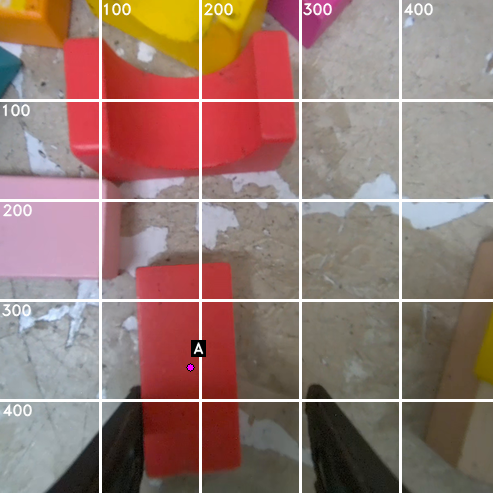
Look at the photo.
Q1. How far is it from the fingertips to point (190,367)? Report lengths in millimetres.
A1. 21 mm

